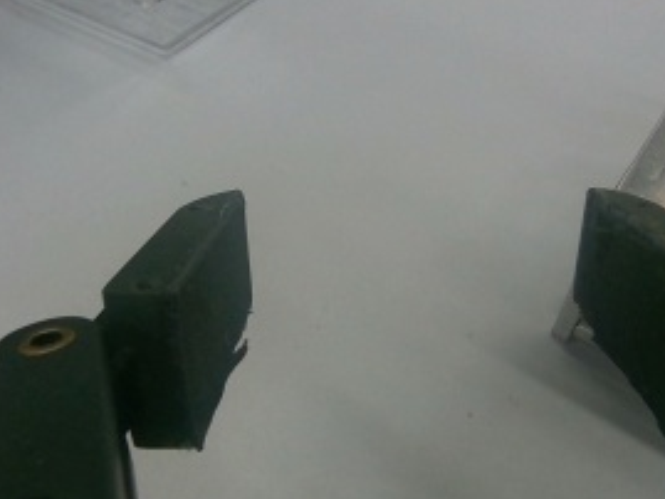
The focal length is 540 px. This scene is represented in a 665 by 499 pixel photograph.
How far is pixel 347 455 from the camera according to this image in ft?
0.546

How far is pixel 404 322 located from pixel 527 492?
0.067m

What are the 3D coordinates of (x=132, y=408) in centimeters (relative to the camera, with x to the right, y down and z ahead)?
(-2.7, 2.2, 7.6)

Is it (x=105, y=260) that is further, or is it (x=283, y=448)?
(x=105, y=260)

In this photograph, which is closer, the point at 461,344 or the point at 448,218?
the point at 461,344

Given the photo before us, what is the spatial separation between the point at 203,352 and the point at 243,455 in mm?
103

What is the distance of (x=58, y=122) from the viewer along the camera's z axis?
0.281 metres

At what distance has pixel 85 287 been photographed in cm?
21.6

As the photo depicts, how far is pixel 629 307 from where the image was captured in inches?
3.28

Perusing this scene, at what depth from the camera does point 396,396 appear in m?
0.176

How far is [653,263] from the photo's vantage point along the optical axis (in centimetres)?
7.7

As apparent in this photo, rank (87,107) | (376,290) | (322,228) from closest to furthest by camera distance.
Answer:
(376,290), (322,228), (87,107)

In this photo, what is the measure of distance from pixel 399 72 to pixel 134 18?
0.566 feet

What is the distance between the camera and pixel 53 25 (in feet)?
1.119

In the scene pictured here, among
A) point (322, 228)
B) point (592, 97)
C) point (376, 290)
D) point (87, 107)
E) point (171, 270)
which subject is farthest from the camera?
point (87, 107)

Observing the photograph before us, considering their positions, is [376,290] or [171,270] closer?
[171,270]

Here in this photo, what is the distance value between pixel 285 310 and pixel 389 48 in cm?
17.3

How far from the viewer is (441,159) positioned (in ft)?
0.789

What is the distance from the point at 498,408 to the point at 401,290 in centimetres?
5.4

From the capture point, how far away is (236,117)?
10.66 inches

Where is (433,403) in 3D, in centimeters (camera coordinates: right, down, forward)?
(3.3, 5.0, 17.3)

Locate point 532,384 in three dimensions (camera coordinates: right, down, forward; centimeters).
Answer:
(6.6, 4.4, 17.4)

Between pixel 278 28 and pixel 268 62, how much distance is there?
0.036 meters
